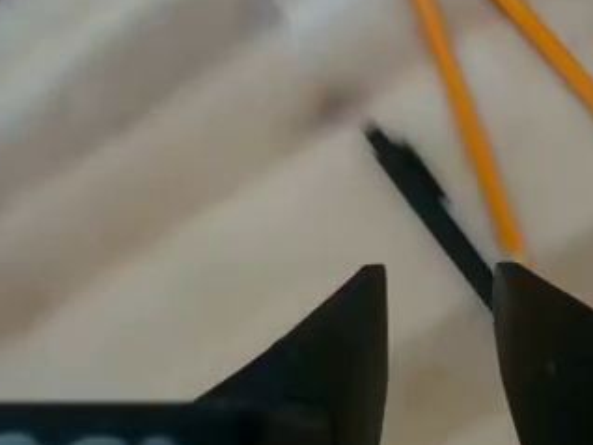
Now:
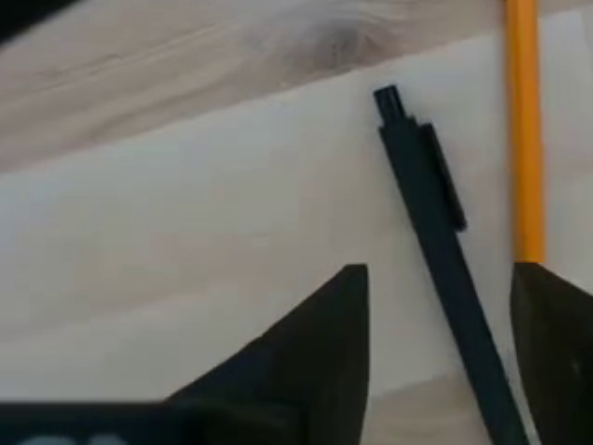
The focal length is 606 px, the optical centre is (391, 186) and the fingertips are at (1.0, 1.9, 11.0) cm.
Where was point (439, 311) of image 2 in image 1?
[448, 262]
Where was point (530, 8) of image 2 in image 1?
[447, 47]
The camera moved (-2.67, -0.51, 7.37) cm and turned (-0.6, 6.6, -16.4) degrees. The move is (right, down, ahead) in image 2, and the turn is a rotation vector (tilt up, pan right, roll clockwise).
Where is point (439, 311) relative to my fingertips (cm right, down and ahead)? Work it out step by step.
Same point in image 1: (448, 262)
Lens distortion: small
Without the rotation = (448, 262) rotated by (0.6, -6.6, 16.4) degrees = (356, 259)
Parallax in x = 356 - 439 = -83 px
Pixels from centre = 356 - 391 = -35 px
Depth = (focal length * move right - pixels from centre * move ahead) / parallax = (606 * (-2.67) - (-35) * 7.37) / (-83) = (-1618.02 - (-257.95)) / (-83) = -1360.07 / (-83) = 16.4 cm
Right of the camera = (x - centre x) * depth / focal length = (439 - 391) * 16.4 / 606 = 1.3 cm
Down from the camera = (y - centre y) * depth / focal length = (311 - 186) * 16.4 / 606 = 3.4 cm
From the fingertips = (right, down, depth) - fingertips = (1.3, 3.4, 16.4) - (1.0, 1.9, 11.0) = (0.3, 1.5, 5.4) cm
Would the fingertips close on that exact spot? no
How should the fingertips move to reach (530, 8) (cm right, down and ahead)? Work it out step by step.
Same point in image 1: (447, 47)
Lens distortion: small
Without the rotation = (447, 47) rotated by (0.6, -6.6, 16.4) degrees = (416, 53)
Parallax in x = 416 - 530 = -114 px
Pixels from centre = 416 - 391 = 25 px
Depth = (focal length * move right - pixels from centre * move ahead) / parallax = (606 * (-2.67) - 25 * 7.37) / (-114) = (-1618.02 - 184.25) / (-114) = -1802.27 / (-114) = 15.8 cm
Right of the camera = (x - centre x) * depth / focal length = (530 - 391) * 15.8 / 606 = 3.6 cm
Down from the camera = (y - centre y) * depth / focal length = (8 - 186) * 15.8 / 606 = -4.6 cm
From the fingertips = (right, down, depth) - fingertips = (3.6, -4.6, 15.8) - (1.0, 1.9, 11.0) = (2.6, -6.5, 4.8) cm
Would the fingertips close on that exact spot? no
